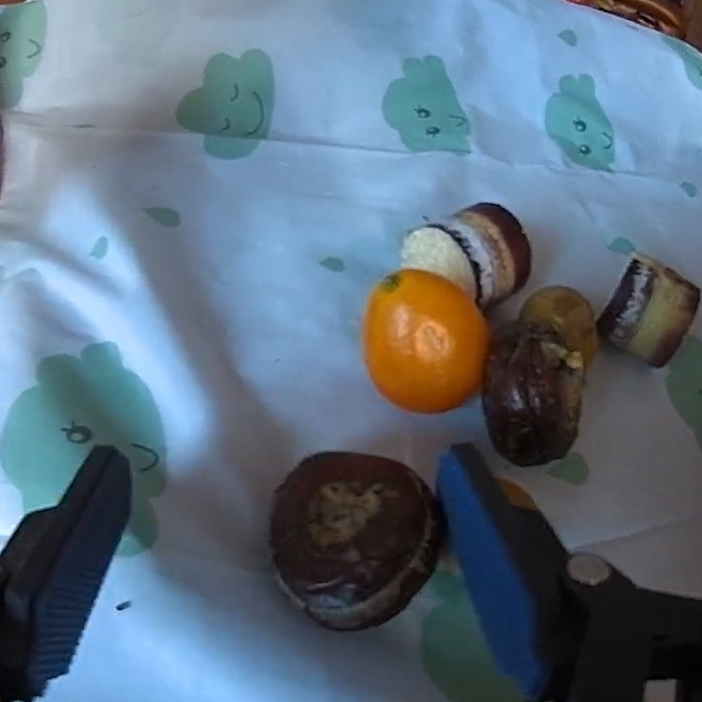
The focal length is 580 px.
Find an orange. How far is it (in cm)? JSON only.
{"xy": [423, 326], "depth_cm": 13.9}
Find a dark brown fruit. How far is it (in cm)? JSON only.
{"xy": [354, 522], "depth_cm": 10.0}
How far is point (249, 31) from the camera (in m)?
0.254
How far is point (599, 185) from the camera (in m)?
0.249
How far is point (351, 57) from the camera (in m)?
0.261
